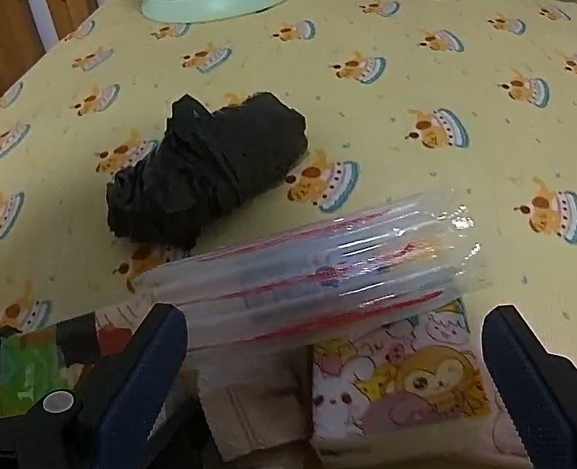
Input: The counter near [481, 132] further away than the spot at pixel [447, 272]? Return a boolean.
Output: True
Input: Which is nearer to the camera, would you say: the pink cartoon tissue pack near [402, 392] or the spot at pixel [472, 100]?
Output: The pink cartoon tissue pack near [402, 392]
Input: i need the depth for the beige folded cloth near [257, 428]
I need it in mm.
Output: 121mm
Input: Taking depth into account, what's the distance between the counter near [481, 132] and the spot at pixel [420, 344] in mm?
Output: 158mm
